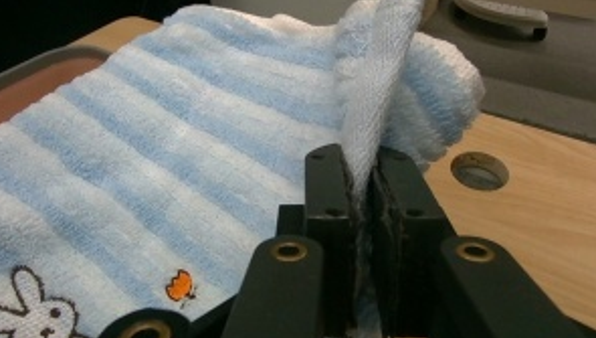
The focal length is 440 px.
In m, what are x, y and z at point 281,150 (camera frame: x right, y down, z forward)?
(-0.006, -0.006, 0.154)

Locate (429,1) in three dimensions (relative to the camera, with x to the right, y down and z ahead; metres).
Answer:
(0.535, -0.683, 1.740)

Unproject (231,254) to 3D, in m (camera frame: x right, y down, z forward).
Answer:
(-0.018, 0.024, 0.124)

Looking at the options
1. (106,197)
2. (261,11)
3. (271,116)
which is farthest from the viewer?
(261,11)

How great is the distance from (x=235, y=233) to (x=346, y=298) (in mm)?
57

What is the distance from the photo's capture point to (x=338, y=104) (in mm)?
155

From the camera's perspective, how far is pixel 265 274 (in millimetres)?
65

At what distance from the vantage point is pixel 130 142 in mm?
161

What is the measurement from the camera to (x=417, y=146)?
0.126 meters

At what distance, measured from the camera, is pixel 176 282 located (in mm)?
119

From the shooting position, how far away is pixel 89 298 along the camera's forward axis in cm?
11.7

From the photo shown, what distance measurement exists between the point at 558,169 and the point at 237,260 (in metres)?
0.350

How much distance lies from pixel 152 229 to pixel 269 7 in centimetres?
159.4

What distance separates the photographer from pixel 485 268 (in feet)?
0.208

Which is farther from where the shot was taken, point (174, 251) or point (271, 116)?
point (271, 116)

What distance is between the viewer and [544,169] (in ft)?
1.226

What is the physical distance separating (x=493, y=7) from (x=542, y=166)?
60.33 inches

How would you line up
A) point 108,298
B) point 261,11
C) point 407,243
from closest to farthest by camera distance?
1. point 407,243
2. point 108,298
3. point 261,11

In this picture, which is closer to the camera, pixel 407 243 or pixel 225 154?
pixel 407 243

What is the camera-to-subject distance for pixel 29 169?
142mm

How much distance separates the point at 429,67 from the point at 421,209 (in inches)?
2.38

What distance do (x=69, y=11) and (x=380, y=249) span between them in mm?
1412

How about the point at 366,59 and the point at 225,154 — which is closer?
the point at 366,59
